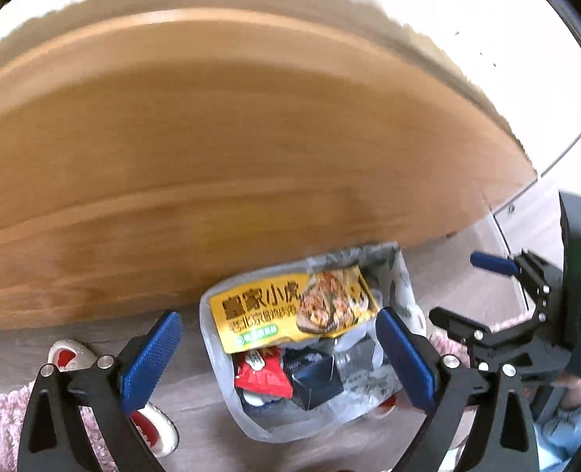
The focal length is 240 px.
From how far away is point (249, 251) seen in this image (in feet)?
0.684

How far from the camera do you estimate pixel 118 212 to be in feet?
0.341

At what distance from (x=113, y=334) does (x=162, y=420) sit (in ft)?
0.527

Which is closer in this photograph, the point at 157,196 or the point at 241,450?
the point at 157,196

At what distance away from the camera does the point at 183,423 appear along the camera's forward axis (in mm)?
273

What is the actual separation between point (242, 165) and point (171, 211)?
0.159 ft

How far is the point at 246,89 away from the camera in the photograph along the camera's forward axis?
0.075 m

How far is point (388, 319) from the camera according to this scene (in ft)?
0.341

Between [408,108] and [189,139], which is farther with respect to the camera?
[408,108]

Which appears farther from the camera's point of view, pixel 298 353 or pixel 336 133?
pixel 298 353

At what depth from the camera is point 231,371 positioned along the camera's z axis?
208 mm

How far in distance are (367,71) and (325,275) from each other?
234 mm

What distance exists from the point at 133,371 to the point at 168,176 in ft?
0.276

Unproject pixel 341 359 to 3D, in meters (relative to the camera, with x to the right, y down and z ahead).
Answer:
(0.070, 0.162, 0.287)

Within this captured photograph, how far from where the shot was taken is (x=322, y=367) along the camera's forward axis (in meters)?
0.269

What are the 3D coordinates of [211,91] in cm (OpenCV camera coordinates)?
(-2.7, -5.1, 7.0)

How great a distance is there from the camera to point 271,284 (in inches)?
9.64
